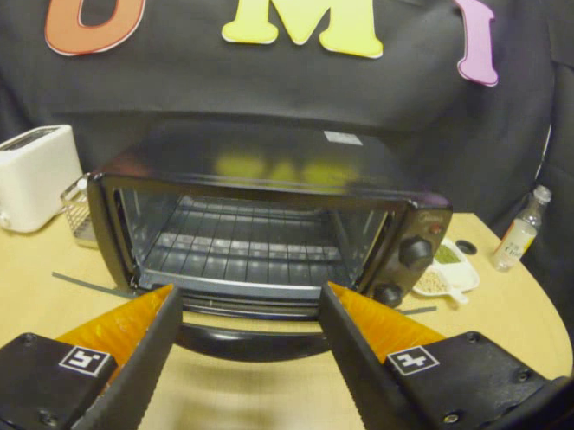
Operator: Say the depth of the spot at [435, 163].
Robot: The camera is 65.9 centimetres from the spot at [435, 163].
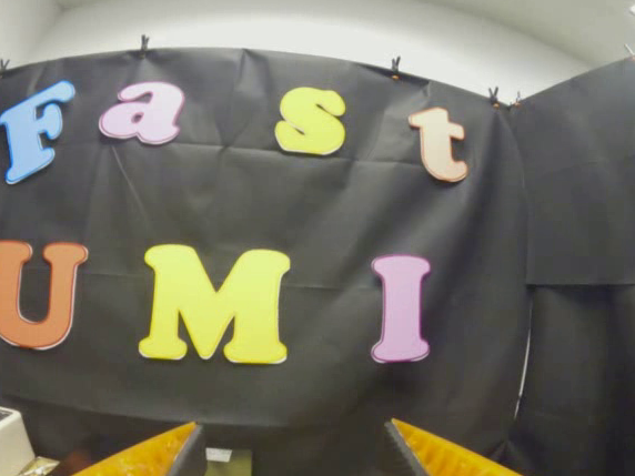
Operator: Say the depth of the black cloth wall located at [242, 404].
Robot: The camera is 73.7 centimetres from the black cloth wall located at [242, 404].
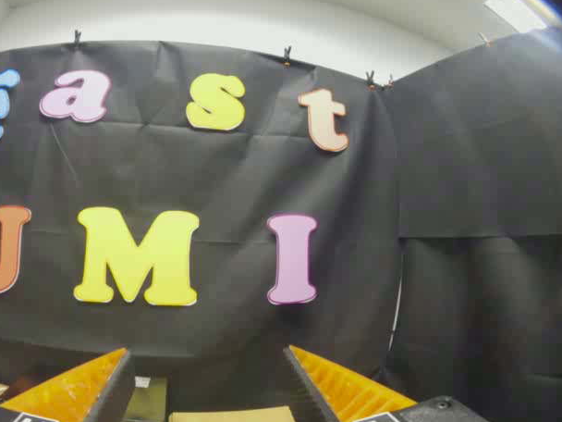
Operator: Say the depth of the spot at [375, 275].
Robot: The camera is 98.6 centimetres from the spot at [375, 275].
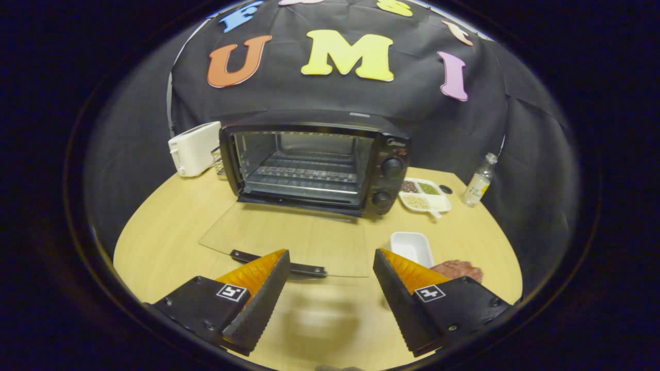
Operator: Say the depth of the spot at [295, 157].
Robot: The camera is 47.8 centimetres from the spot at [295, 157].
